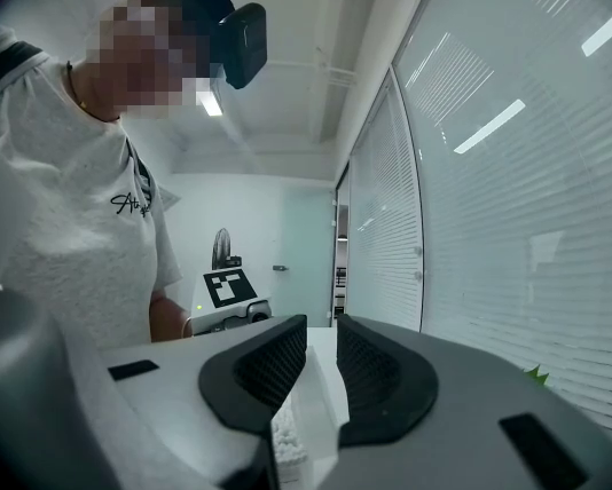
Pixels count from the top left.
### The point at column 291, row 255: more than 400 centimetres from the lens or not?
no

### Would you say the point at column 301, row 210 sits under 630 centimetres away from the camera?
yes

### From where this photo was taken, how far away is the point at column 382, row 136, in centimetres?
92.3

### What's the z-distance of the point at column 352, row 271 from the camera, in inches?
56.7

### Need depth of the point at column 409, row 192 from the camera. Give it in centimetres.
64.5

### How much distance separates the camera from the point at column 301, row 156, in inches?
104.5

